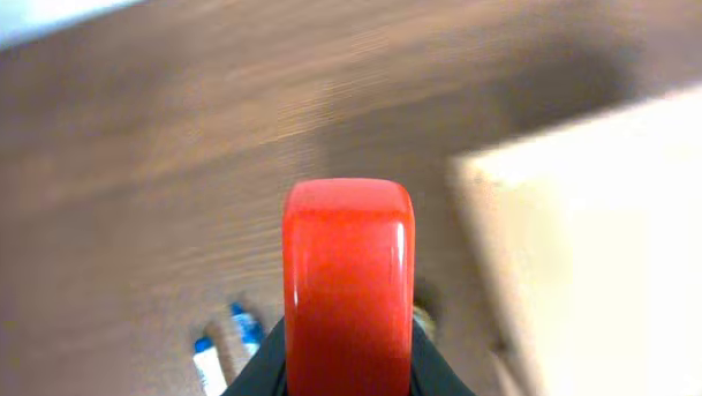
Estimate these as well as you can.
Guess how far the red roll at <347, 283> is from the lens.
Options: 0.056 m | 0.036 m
0.056 m
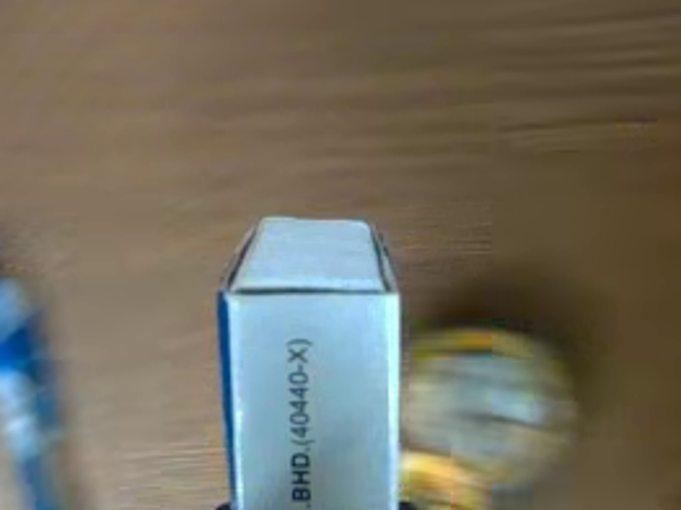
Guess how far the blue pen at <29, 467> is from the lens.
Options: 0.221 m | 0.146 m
0.221 m
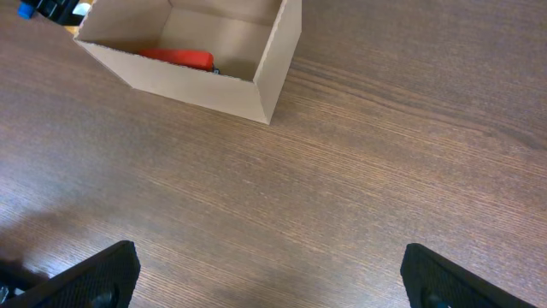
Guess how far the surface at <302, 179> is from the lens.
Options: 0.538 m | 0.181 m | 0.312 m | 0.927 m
0.312 m
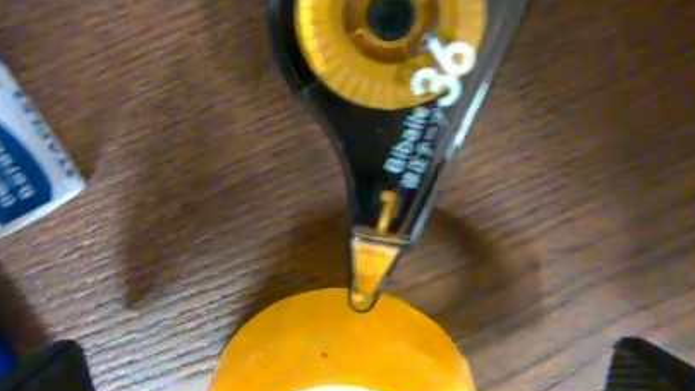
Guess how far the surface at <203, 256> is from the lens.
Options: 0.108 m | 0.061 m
0.108 m
